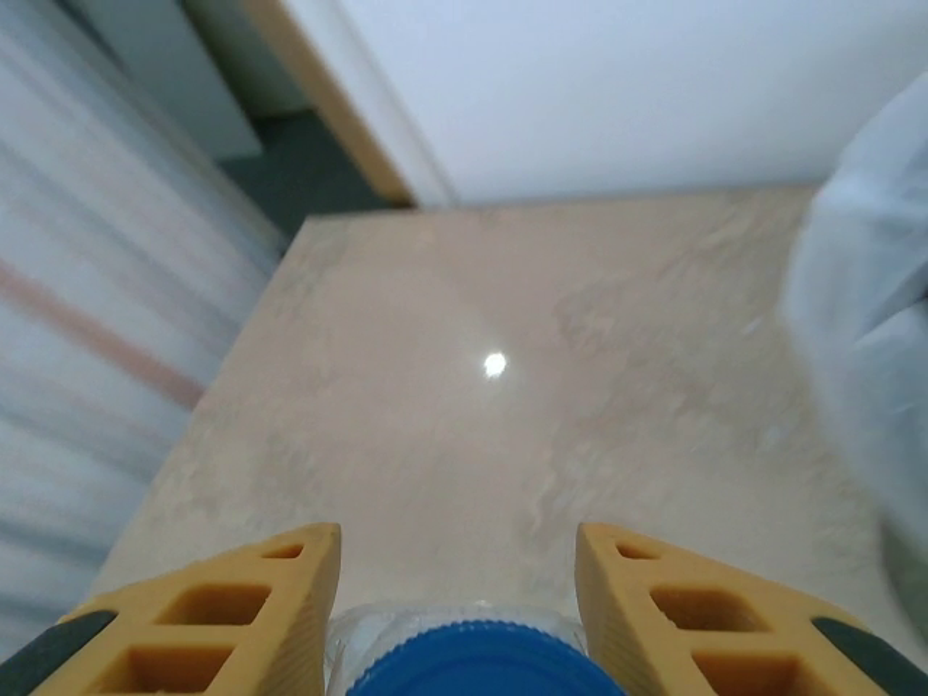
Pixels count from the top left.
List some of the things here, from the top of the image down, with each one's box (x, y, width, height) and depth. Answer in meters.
1. striped curtain: [0, 0, 280, 658], 0.713 m
2. white plastic bag: [783, 75, 145, 473], 0.162 m

